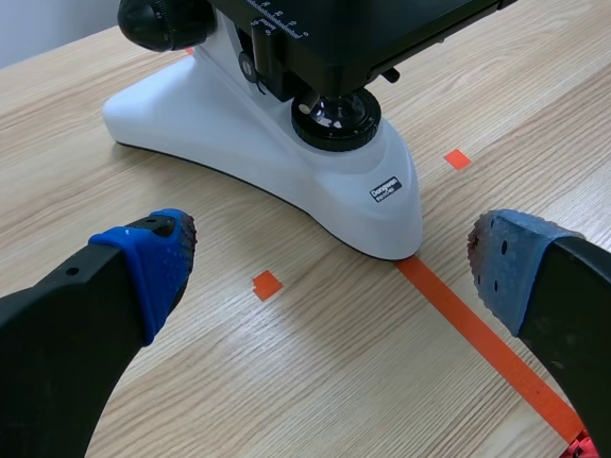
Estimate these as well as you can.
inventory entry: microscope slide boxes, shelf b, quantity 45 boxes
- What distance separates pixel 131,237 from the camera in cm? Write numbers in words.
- nine centimetres
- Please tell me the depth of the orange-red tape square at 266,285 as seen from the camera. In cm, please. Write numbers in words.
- thirty-two centimetres
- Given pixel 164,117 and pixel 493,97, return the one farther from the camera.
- pixel 493,97
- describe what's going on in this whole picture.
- a white and black microscope sits on a light wood-grain table marked with orange-red tape. two dark gripper fingers with blue textured tips come in from the left and right edges, open in front of the microscope's base.
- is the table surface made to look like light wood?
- yes, light wood grain
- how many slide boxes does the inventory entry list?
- the entry lists 45 boxes.
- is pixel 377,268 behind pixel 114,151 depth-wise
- no
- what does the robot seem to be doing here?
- reaching toward or positioning a microscope
